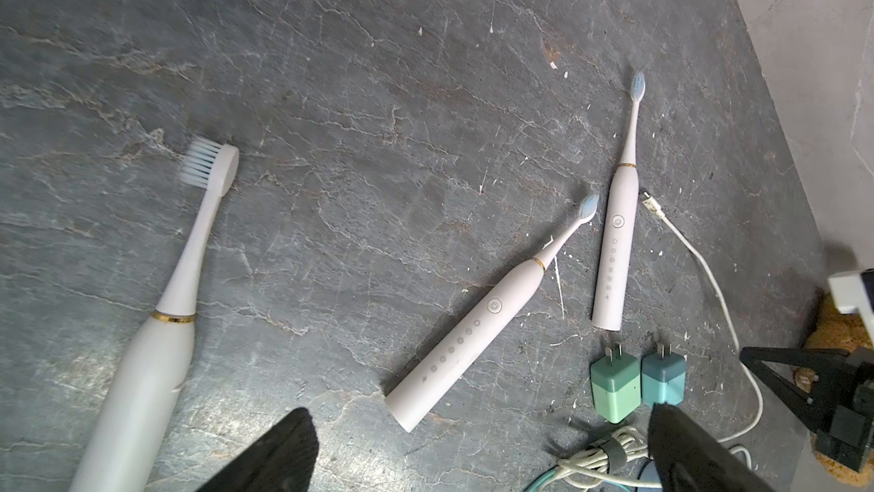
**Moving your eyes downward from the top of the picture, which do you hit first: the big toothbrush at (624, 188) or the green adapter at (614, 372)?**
The big toothbrush.

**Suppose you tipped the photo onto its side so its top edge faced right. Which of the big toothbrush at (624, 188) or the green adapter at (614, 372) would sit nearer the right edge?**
The big toothbrush.

